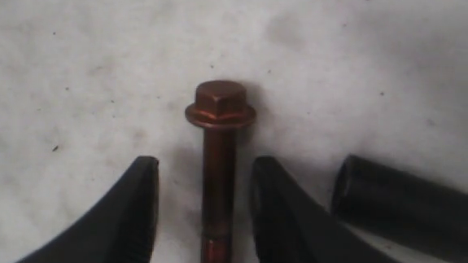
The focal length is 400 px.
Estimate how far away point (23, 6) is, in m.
0.14
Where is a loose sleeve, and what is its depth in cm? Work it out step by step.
Position in the image: (403, 210)
Edges: (395, 242), (418, 177)
Size in pixels = √((418 - 395)² + (242 - 177)²) = 69 px
True size ≈ 1.8 cm
Depth = focal length · true size / size in pixels = 400 · 1.8 / 69 = 10.4 cm
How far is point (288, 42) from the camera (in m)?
0.11
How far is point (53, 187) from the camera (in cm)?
14.7
